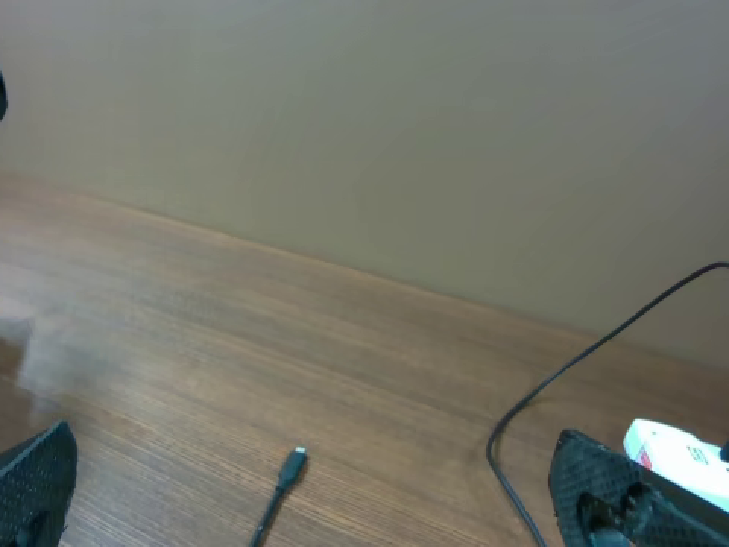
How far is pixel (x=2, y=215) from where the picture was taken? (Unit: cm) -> 62.5 cm
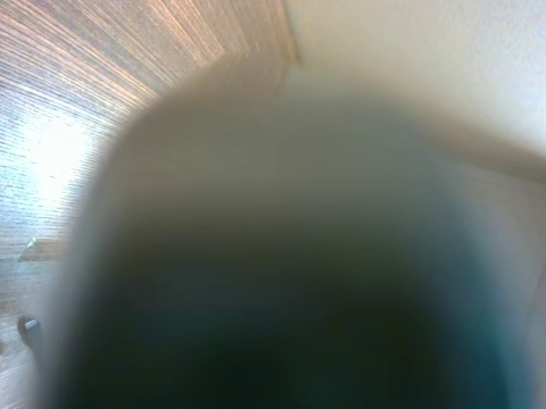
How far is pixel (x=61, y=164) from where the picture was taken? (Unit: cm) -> 24.7 cm
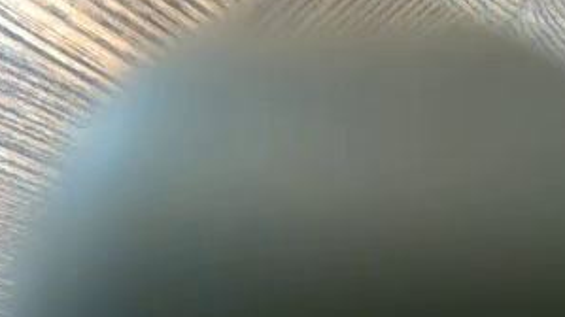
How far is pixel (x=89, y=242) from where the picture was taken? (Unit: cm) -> 15.7 cm
